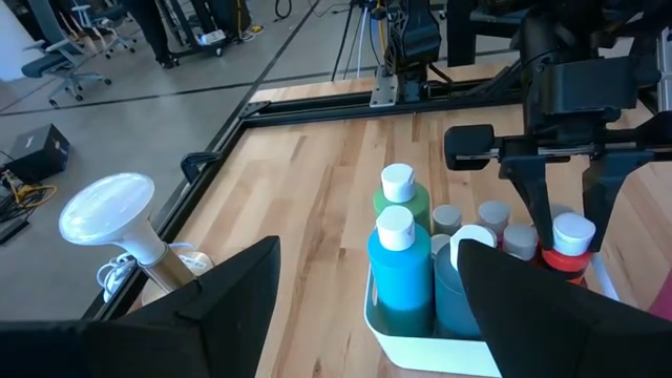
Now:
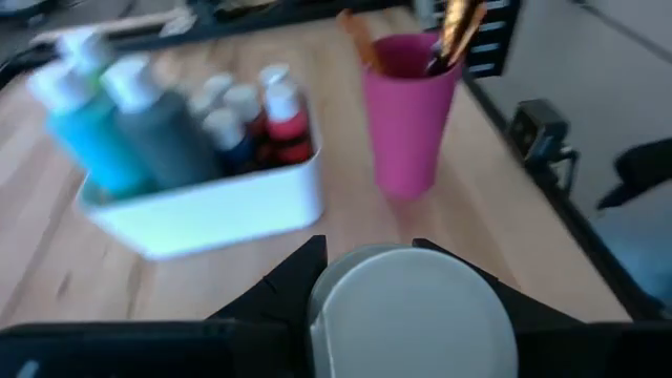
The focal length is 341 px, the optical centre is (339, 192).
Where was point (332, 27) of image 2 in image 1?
hidden
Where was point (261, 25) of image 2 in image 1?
[464, 103]
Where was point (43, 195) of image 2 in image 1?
[284, 262]
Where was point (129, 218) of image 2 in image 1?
[406, 340]
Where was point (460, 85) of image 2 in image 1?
out of view
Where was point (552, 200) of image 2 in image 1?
out of view
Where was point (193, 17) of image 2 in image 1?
[397, 91]
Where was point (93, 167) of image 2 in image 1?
[390, 292]
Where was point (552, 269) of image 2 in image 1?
out of view
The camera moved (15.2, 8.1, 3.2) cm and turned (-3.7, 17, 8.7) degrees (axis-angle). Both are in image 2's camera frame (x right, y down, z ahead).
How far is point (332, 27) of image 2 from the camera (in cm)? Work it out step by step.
Same point in image 1: hidden, so can't triangulate
Estimated depth: about 59.8 cm
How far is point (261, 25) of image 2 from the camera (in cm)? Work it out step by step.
Same point in image 1: (464, 103)
Lens distortion: small
Corrected for the turn = (464, 103) rotated by (3.7, -17, -8.7) degrees = (344, 75)
Shift in x = 344 - 261 = 83 px
Pixels from centre = 344 - 339 = 5 px
Depth = (focal length * move right - pixels from centre * move ahead) / shift = (341 * 15.2 - 5 * 3.2) / 83 = (5183.2 - 16) / 83 = 5167.2 / 83 = 62.3 cm
